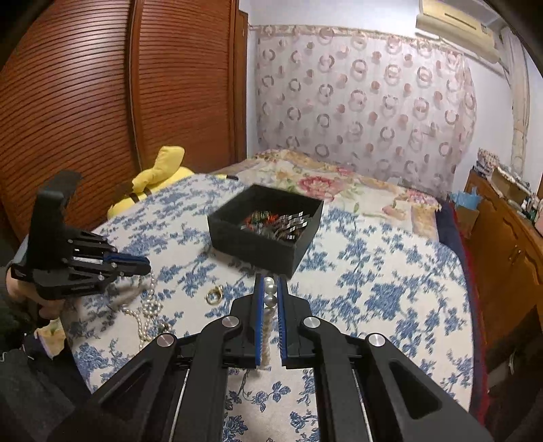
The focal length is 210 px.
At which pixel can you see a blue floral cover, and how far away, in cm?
[373,272], 27.1 cm

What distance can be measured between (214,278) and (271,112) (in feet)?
7.39

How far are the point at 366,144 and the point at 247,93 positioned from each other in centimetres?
138.0

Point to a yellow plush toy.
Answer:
(160,177)

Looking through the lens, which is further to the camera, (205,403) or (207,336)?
(207,336)

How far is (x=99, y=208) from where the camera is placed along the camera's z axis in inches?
27.69

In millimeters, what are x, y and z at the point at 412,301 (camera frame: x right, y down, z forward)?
(191, 97, 223)

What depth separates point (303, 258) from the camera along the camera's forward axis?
0.30 m

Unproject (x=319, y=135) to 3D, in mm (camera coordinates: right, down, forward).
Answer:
(501, -965, 1969)

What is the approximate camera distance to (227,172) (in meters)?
1.16

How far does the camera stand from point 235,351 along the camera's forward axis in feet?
0.22

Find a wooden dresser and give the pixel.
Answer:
[509,245]

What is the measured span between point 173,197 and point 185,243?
0.18m

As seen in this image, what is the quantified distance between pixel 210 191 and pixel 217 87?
99.1 centimetres

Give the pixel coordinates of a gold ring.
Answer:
[214, 295]

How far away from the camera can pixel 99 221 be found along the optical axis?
72.0 cm

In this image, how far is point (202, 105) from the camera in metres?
1.01

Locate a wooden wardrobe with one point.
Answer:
[85, 102]

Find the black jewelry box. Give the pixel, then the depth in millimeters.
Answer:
[265, 228], 322 millimeters

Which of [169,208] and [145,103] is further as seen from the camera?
[145,103]

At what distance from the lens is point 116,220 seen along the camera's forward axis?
14.56 inches

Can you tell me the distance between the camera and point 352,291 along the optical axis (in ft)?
0.81

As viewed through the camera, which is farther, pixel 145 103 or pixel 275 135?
pixel 275 135
